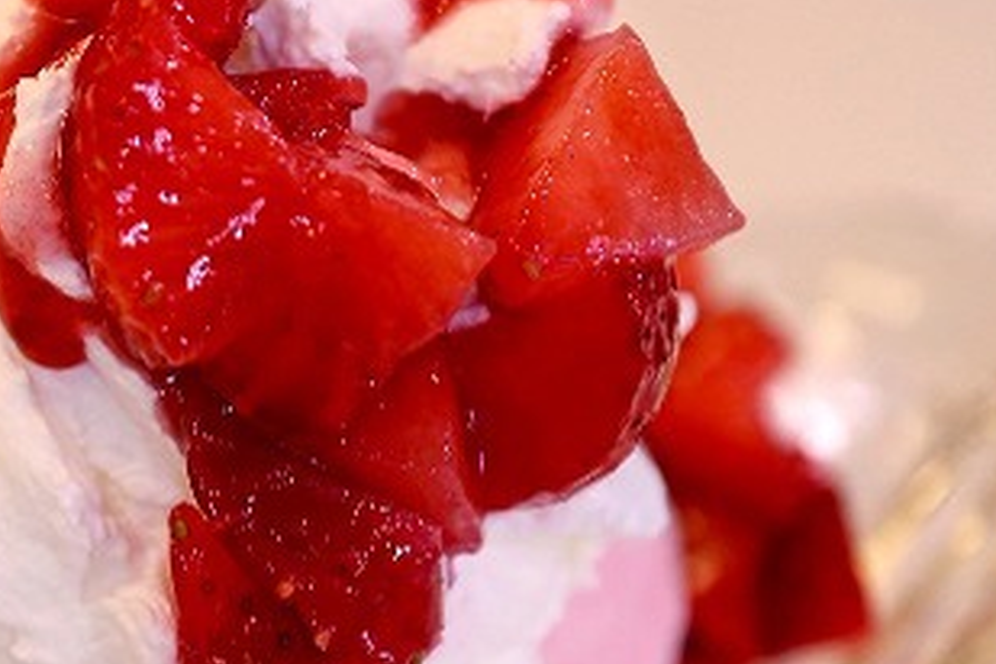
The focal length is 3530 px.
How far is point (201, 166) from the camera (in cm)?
18.2
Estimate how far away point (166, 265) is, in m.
0.182
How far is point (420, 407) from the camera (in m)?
0.189
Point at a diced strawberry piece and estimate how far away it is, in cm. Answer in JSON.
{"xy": [249, 236], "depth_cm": 18.2}
